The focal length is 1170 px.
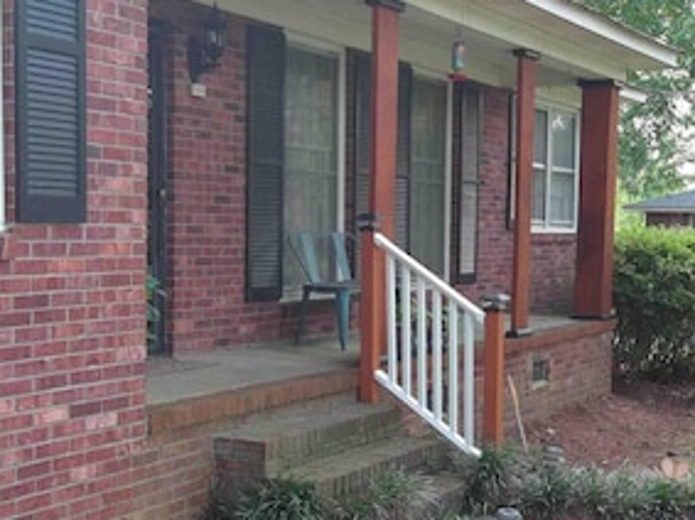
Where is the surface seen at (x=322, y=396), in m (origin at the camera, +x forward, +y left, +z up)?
(6.43, 0.14, -0.75)

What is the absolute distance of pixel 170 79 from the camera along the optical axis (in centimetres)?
715

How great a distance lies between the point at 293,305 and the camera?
8231 millimetres

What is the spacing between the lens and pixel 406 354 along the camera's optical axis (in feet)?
21.1

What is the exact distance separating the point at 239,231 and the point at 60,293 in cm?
313

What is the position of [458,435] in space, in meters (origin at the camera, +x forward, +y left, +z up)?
(6.46, -0.62, -0.98)

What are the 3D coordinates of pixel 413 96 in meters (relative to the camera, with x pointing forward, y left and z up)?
(9.90, -0.56, 1.36)

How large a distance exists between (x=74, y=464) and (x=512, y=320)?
495 cm

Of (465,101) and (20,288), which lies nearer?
(20,288)

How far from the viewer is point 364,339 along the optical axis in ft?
21.7

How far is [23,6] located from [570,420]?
6.35 m

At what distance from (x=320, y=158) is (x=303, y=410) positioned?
9.36 feet

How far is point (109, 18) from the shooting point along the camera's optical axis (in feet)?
15.9

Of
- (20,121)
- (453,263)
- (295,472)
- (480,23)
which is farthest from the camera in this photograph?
(453,263)

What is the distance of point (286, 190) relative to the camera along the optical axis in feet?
26.9

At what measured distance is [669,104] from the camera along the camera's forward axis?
16.2 metres

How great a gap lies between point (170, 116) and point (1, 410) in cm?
319

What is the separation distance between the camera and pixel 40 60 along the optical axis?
450cm

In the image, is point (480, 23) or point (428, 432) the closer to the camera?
point (428, 432)

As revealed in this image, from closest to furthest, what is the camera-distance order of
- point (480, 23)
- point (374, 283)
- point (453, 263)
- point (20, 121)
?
point (20, 121)
point (374, 283)
point (480, 23)
point (453, 263)

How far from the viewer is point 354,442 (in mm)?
6270

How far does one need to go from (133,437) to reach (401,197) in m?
5.03

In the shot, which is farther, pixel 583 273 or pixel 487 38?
pixel 583 273
